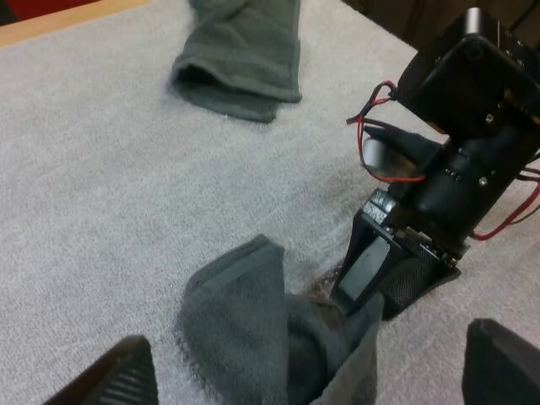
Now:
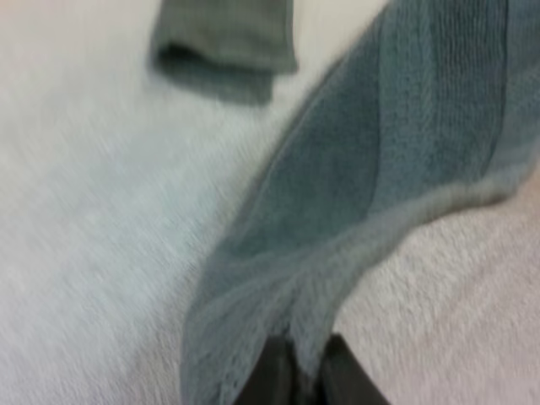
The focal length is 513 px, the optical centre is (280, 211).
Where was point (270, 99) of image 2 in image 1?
[273, 119]
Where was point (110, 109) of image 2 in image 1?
[130, 113]
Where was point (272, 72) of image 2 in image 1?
[277, 99]
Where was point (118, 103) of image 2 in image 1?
[138, 110]
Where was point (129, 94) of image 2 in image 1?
[148, 104]
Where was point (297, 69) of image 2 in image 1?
[299, 100]
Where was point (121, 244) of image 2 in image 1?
[121, 215]
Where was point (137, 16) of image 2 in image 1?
[165, 51]
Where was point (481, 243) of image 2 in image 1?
hidden
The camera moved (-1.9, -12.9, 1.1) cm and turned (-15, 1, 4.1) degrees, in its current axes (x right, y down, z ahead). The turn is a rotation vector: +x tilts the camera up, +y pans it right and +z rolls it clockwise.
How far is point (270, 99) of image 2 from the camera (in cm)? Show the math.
Match in image 1: (273, 119)
Lens distortion: small
Corrected for the turn = (273, 119) rotated by (15, -1, -4.1) degrees = (251, -29)
Disparity in y = -29 − 99 = -128 px
Pixels from centre = -29 − 211 = -240 px
Depth = (focal length × move down − pixels from centre × move ahead) / disparity = (513 × (-12.9) − (-240) × 1.1) / (-128) = (-6617.7 − (-264)) / (-128) = -6353.7 / (-128) = 49.6 cm
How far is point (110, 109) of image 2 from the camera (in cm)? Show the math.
Match in image 1: (130, 113)
Lens distortion: small
Corrected for the turn = (130, 113) rotated by (15, -1, -4.1) degrees = (94, -25)
Disparity in y = -25 − 109 = -134 px
Pixels from centre = -25 − 211 = -236 px
Depth = (focal length × move down − pixels from centre × move ahead) / disparity = (513 × (-12.9) − (-236) × 1.1) / (-134) = (-6617.7 − (-259.6)) / (-134) = -6358.1 / (-134) = 47.4 cm
